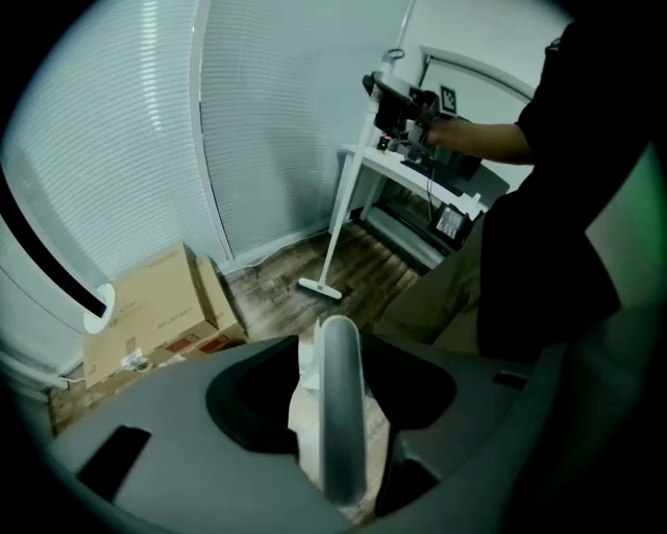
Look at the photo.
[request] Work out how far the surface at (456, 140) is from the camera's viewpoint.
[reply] Roughly 22cm from the viewpoint.
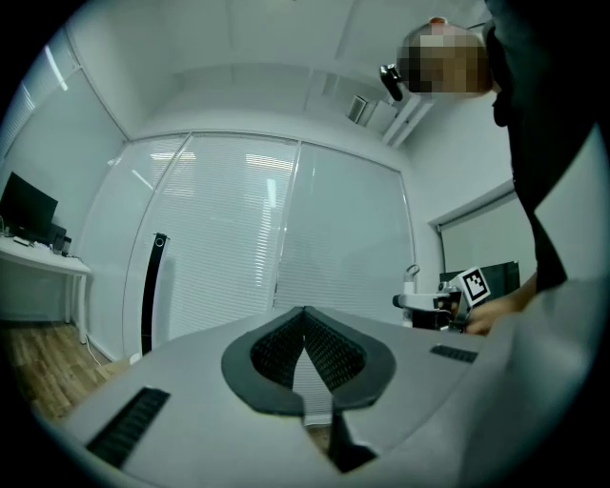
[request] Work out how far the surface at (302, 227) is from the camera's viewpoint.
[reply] Roughly 100cm from the viewpoint.
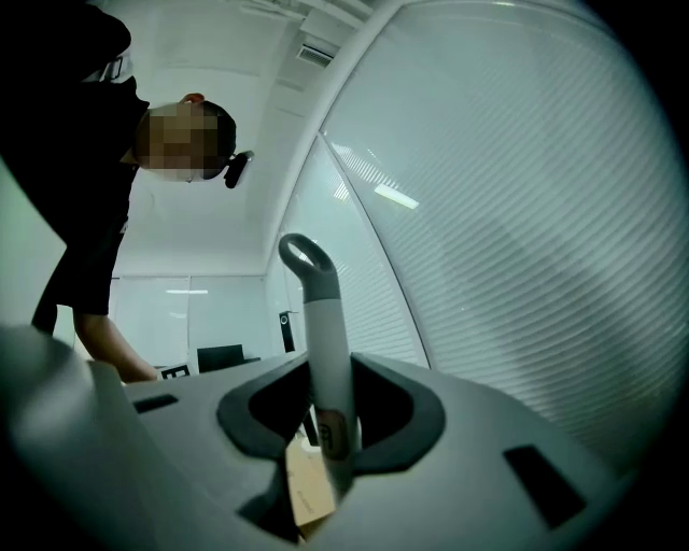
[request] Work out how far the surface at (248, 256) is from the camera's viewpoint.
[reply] Roughly 264cm from the viewpoint.
